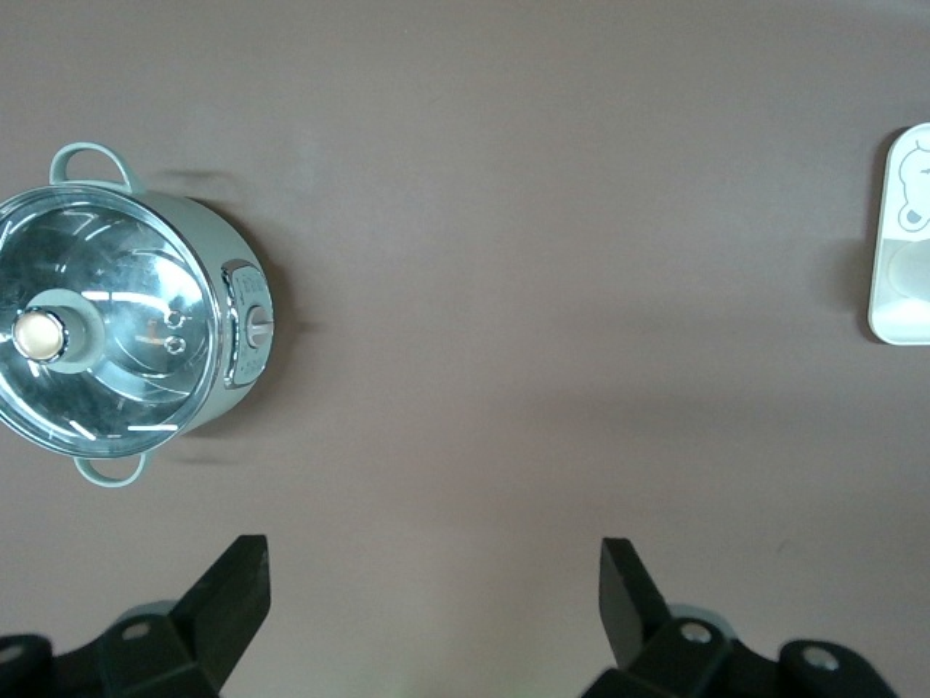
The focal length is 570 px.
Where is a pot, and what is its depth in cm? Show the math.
Position in the image: (137, 316)
Endpoints: (31, 439), (189, 201)
Apparent span = sqrt((189 - 31)**2 + (439 - 201)**2) = 286 px
True span ~ 26.1 cm
Distance = focal length * true span / apparent span = 570 * 26.1 / 286 = 52.0 cm
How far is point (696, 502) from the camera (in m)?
0.63
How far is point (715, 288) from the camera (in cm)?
59.3
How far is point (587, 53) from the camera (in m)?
0.56
